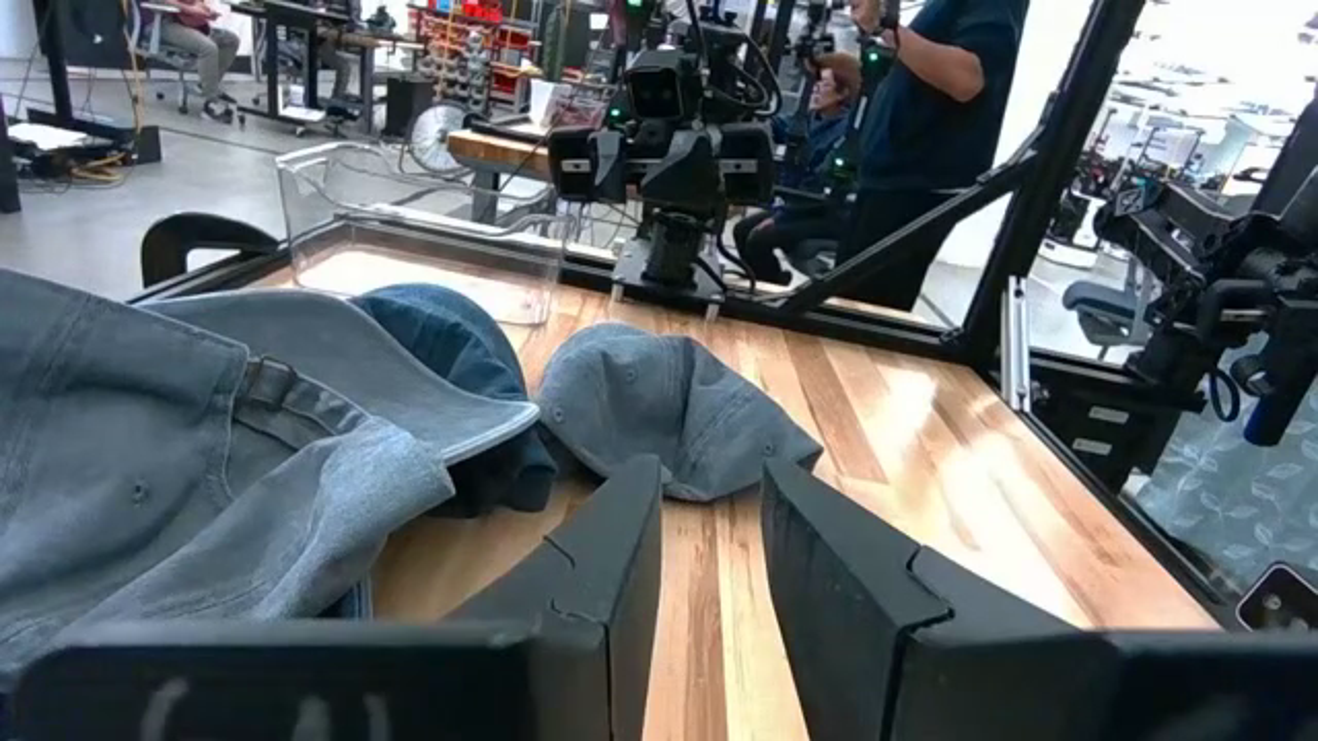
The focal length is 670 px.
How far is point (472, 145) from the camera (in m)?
1.73
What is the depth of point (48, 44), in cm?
346.5
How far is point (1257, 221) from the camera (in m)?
0.61
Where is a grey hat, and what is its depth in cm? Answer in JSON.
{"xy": [643, 394], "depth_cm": 42.4}
